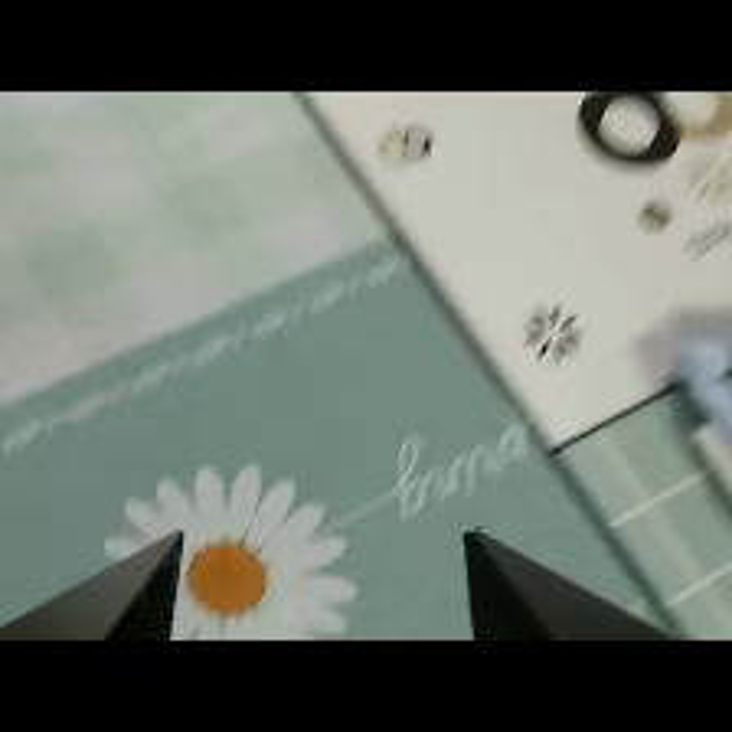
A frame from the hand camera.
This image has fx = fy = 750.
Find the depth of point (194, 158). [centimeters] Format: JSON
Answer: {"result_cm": 44.7}
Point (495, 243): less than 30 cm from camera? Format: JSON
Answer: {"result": false}
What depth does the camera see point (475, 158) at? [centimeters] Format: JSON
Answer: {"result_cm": 46.9}
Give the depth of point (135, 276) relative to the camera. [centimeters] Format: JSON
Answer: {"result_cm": 43.0}
